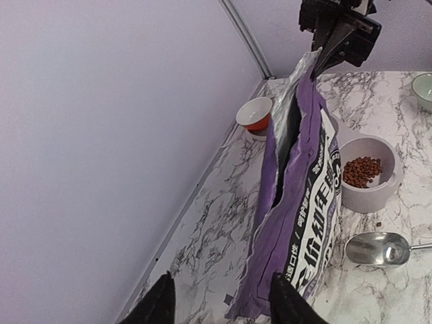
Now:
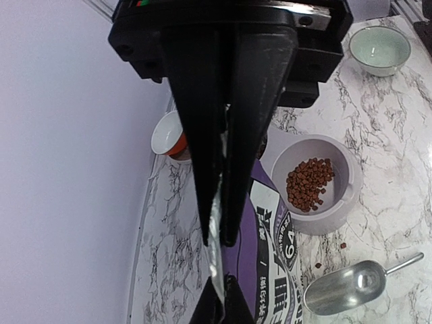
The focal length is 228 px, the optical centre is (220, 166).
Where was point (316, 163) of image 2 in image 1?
[369, 160]
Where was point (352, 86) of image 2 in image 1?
[408, 115]
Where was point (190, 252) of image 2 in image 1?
[244, 209]
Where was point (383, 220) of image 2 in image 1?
[413, 212]
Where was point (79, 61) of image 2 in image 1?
[196, 31]
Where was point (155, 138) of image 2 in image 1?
[240, 114]
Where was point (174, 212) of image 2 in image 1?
[239, 175]
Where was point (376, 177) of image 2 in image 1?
[413, 181]
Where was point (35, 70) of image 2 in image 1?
[161, 22]
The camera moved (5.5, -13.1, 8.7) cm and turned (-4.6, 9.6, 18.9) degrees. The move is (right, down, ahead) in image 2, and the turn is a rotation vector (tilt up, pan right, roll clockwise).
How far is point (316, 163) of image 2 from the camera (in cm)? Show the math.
Same point in image 1: (369, 160)
Lens distortion: too large to triangulate
Depth: about 36.2 cm
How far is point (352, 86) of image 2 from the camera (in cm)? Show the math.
Same point in image 1: (408, 115)
Lens distortion: too large to triangulate
Depth: about 37.5 cm
